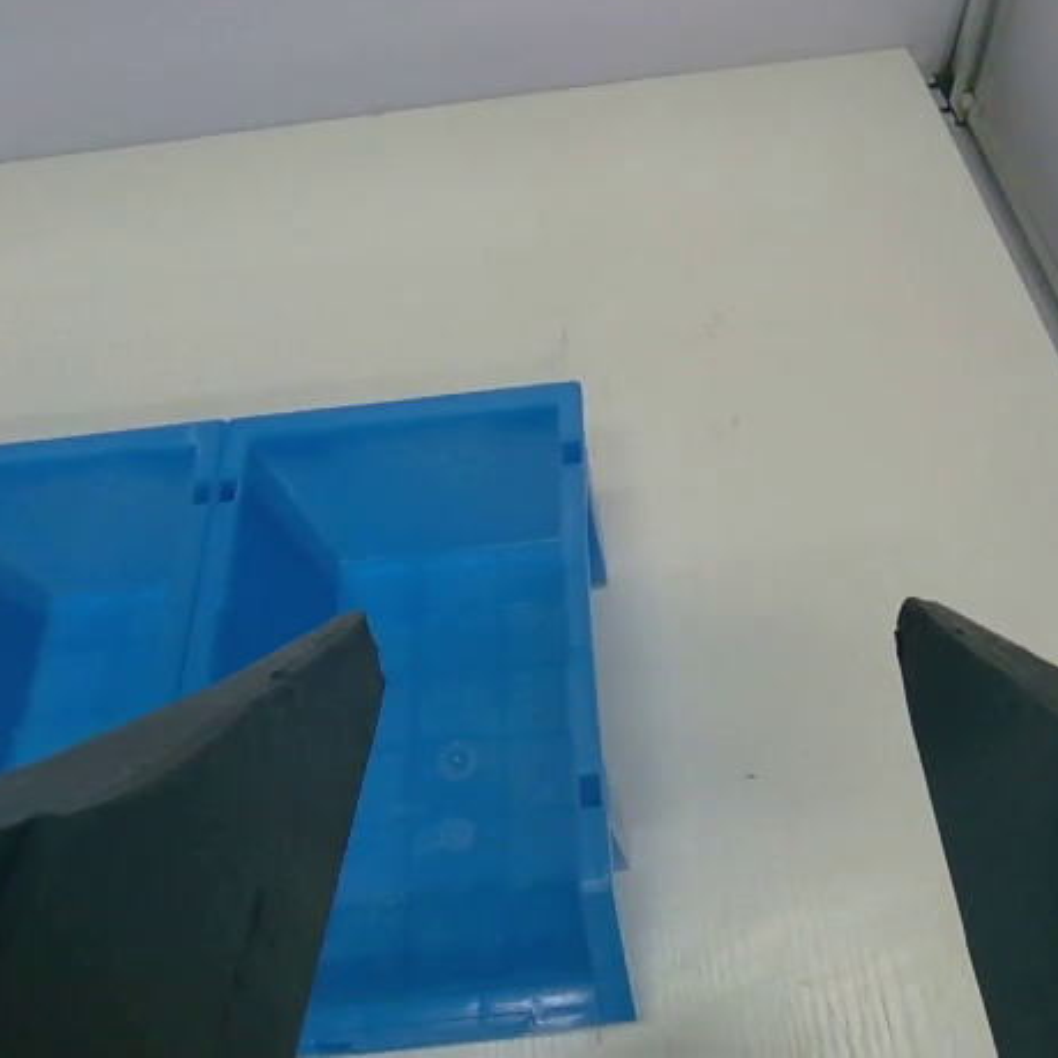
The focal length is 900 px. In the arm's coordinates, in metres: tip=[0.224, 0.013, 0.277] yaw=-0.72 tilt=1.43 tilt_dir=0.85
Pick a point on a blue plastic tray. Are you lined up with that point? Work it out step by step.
Blue plastic tray: at (93, 575)
Where the gripper would land, going straight down: (670, 890)
Gap right in the picture ~ -0.287 m
Gap up in the picture ~ 0.146 m
Picture right, in the arm's axes = (cos(yaw), sin(yaw)) = (cos(-0.72), sin(-0.72)) = (0.752, -0.659)
Picture up, in the arm's axes = (-sin(yaw), cos(yaw)) = (0.659, 0.752)
Move = gap right * picture right + gap up * picture up = -0.287 * (0.752, -0.659) + 0.146 * (0.659, 0.752) = (-0.120, 0.299) m
New position = tip + move = (0.224, 0.013) + (-0.120, 0.299) = (0.104, 0.312) m
Length of the move = sqrt((-0.120)**2 + 0.299**2) = 0.322 m
Lined up (within 0.02 m)? 0.322 >= 0.02, so no
